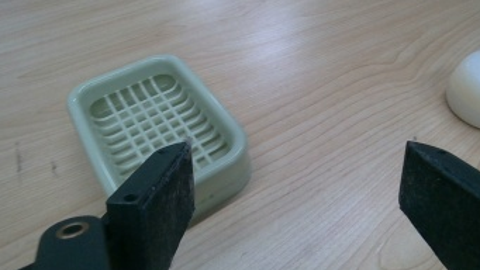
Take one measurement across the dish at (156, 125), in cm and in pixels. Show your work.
Real span ~ 8.4 cm
Edge pixels: (96, 175), (226, 110)
Span in pixels = sqrt((226 - 96)**2 + (175 - 110)**2) = 145 px
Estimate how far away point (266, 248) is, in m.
0.176
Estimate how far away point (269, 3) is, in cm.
34.5
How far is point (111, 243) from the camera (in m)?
0.067
